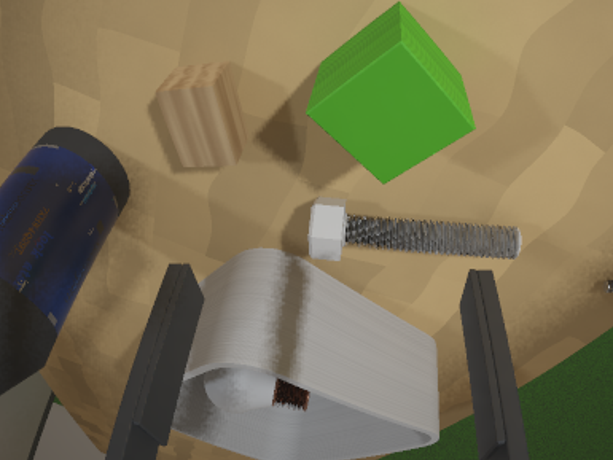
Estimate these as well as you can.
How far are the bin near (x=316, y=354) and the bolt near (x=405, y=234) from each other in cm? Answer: 7.4
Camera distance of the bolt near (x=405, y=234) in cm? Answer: 19.0
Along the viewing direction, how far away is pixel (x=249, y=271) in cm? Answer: 22.7
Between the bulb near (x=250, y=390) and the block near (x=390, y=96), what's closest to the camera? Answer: block
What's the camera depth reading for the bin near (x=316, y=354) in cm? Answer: 21.2
